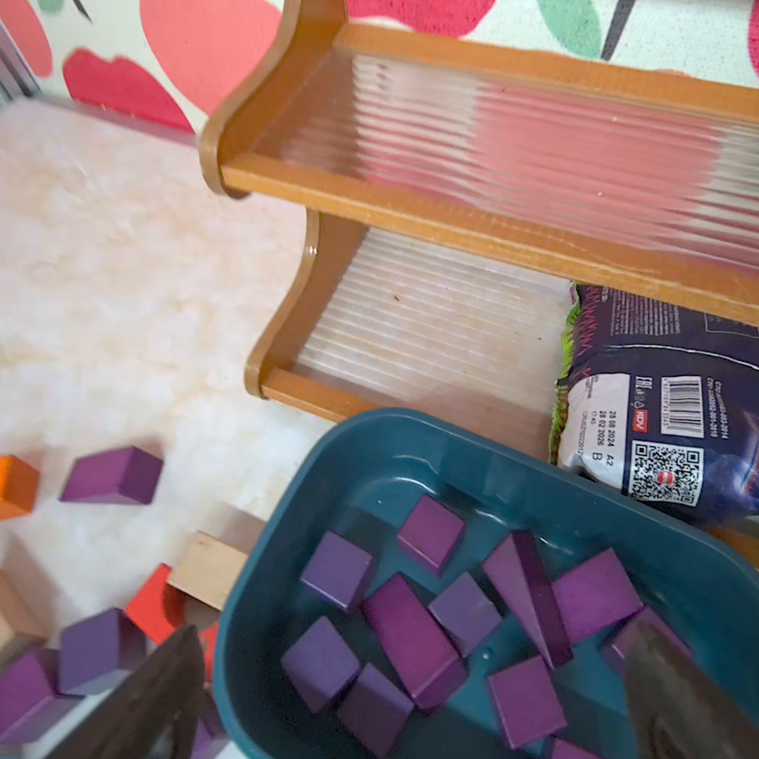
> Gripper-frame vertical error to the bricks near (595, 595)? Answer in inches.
5.2 inches down.
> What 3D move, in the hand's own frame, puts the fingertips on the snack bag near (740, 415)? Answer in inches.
6.6 inches right / 1.9 inches down / 6.3 inches forward.
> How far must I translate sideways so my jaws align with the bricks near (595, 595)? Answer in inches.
3.8 inches right.
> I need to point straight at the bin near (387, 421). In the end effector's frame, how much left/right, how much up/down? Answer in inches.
0.5 inches left / 2.7 inches down.
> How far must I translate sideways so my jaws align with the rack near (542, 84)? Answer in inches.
2.9 inches right.
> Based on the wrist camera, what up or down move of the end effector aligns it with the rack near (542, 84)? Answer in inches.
3.6 inches up.
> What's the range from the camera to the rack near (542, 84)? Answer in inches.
11.4 inches.
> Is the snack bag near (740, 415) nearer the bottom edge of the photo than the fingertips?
No.
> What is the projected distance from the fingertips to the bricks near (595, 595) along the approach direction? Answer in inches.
5.0 inches.
